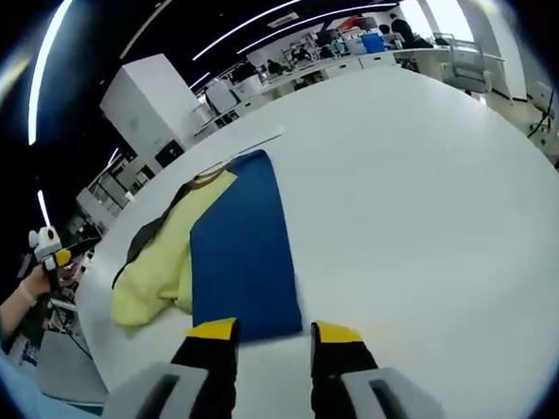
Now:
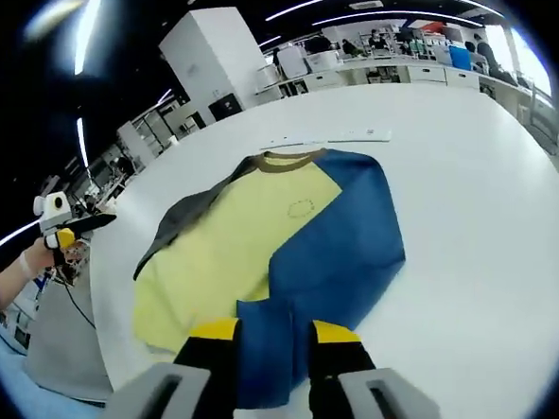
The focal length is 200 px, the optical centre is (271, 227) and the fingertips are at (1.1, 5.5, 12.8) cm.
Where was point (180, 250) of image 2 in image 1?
[143, 260]
